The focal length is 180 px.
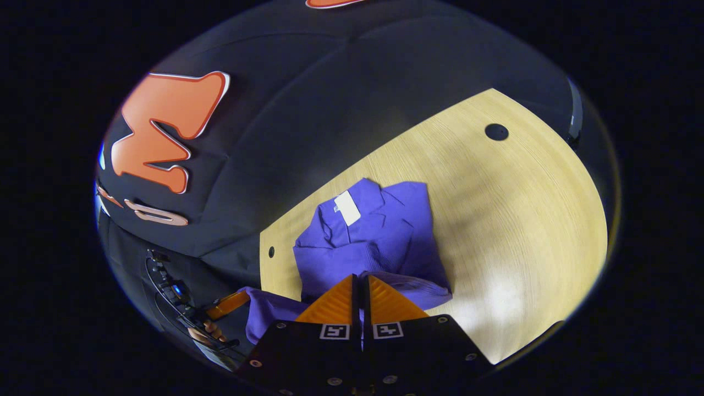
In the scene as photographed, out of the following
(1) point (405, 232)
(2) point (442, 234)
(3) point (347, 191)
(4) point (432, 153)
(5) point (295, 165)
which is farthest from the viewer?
(3) point (347, 191)

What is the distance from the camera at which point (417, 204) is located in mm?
319

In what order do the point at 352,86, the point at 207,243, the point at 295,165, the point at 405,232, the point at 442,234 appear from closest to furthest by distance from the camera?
the point at 352,86 < the point at 442,234 < the point at 405,232 < the point at 295,165 < the point at 207,243

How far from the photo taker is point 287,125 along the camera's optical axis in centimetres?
27.3

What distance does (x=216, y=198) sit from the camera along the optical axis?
0.376 m

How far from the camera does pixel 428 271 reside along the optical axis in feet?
0.827

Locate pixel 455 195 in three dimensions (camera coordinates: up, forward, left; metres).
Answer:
(0.015, 0.288, -0.190)

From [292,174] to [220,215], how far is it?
1.018 ft

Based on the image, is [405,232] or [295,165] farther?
[295,165]

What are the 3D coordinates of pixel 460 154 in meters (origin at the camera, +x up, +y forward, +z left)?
(0.115, 0.308, -0.224)

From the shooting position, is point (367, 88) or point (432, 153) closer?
point (367, 88)

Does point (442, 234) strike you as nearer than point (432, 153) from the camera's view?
Yes

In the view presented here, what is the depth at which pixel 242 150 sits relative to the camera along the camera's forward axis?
27.9 cm

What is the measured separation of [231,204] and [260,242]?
33.1 cm

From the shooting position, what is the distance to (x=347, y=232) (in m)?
0.408

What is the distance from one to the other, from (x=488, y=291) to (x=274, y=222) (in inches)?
28.44

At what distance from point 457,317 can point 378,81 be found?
46.9 centimetres

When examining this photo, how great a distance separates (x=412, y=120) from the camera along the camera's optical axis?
371 millimetres

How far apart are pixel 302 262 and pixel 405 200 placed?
313mm

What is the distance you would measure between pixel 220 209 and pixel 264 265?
1.065ft

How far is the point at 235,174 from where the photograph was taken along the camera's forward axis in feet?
1.083

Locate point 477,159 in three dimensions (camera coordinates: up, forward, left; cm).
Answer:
(9.8, 27.9, -24.9)

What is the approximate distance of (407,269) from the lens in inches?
10.87
